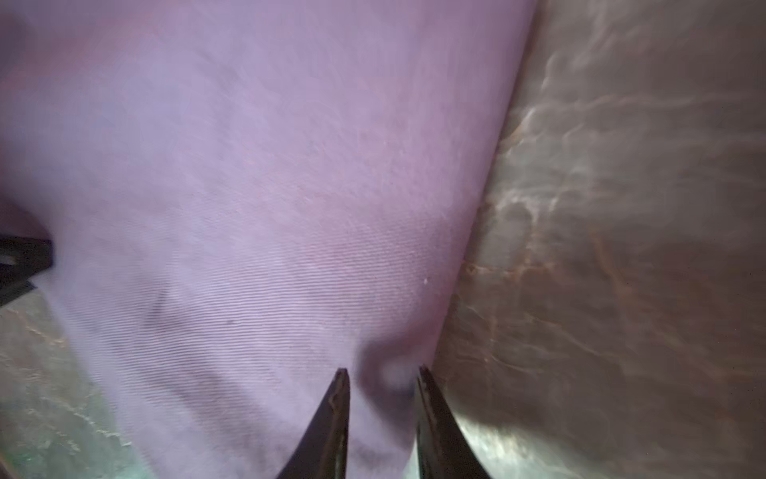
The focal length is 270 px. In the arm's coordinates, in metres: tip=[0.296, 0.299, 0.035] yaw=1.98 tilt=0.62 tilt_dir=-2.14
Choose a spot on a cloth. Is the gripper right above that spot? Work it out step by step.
Cloth: at (245, 157)
Where the gripper would land: (395, 368)
Error right in the image ≈ -0.056 m
Error up in the image ≈ 0.081 m
Image right, in the arm's axes = (cos(yaw), sin(yaw)) = (cos(1.98), sin(1.98)) = (-0.398, 0.917)
Image up, in the arm's axes = (-sin(yaw), cos(yaw)) = (-0.917, -0.398)
Move = error right × image right + error up × image up = -0.056 × (-0.398, 0.917) + 0.081 × (-0.917, -0.398) = (-0.052, -0.084) m
Goal = tip + move = (0.296, 0.299) + (-0.052, -0.084) = (0.244, 0.215) m
Length of the move = √((-0.052)² + (-0.084)²) = 0.099 m
Lined up (within 0.02 m)? 0.099 ≥ 0.02, so no
